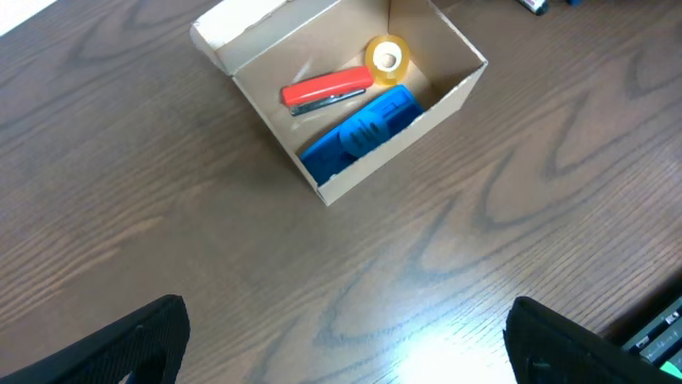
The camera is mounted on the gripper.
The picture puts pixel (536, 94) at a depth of 397 millimetres.
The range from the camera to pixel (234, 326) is 366 millimetres.
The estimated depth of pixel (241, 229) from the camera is 386 millimetres.
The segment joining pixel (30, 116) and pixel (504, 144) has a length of 578 millimetres.
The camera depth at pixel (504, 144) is 388 millimetres.
